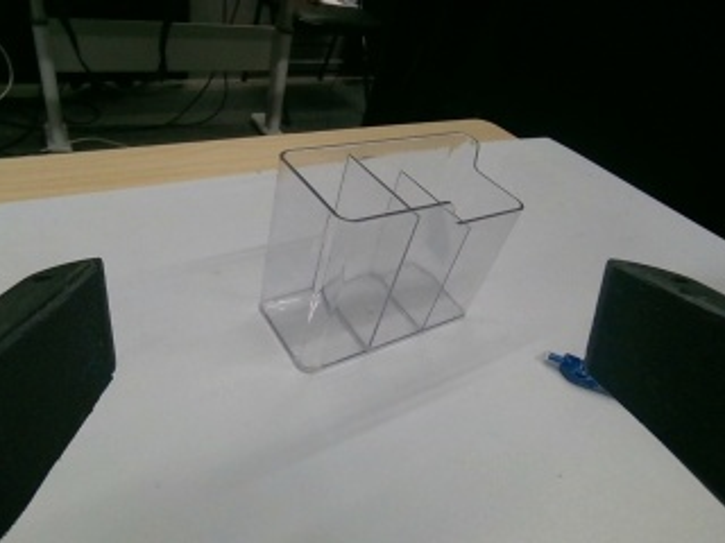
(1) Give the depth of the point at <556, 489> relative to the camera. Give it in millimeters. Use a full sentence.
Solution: From where the picture was taken, the point at <556, 489> is about 246 mm away.
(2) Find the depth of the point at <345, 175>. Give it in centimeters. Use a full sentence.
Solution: The estimated depth of the point at <345, 175> from the camera is 26.0 cm.
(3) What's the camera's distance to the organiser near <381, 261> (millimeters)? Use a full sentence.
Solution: The organiser near <381, 261> has a depth from the camera of 231 mm.
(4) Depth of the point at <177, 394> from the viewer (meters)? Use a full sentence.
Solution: Along the camera's viewing axis, the point at <177, 394> is 0.233 m out.
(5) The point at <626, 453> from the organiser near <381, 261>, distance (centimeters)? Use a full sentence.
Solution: The Euclidean distance from the point at <626, 453> to the organiser near <381, 261> measures 17.2 cm.
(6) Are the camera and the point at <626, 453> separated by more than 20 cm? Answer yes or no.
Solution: Yes
